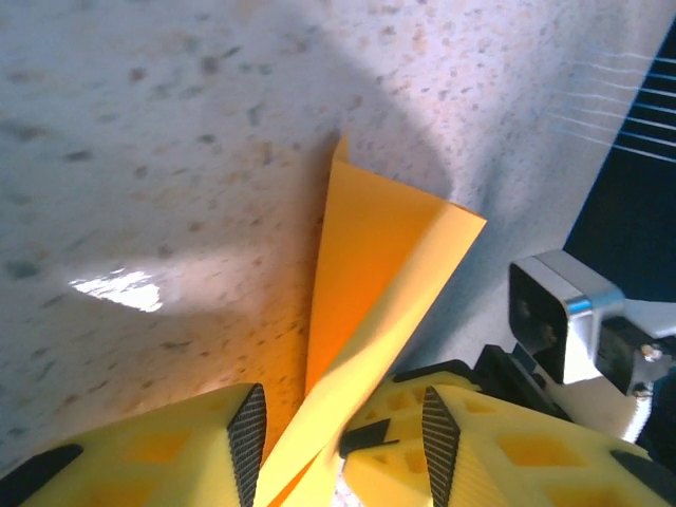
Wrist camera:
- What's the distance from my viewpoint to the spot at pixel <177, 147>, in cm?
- Approximately 6.7 cm.
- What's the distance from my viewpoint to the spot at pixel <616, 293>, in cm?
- Approximately 14.5 cm.
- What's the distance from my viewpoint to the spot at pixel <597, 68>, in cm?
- Approximately 26.7 cm.
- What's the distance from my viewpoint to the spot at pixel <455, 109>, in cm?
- Approximately 13.7 cm.
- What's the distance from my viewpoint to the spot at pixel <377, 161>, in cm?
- Approximately 11.4 cm.
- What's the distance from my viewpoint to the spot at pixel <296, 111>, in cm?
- Approximately 8.4 cm.
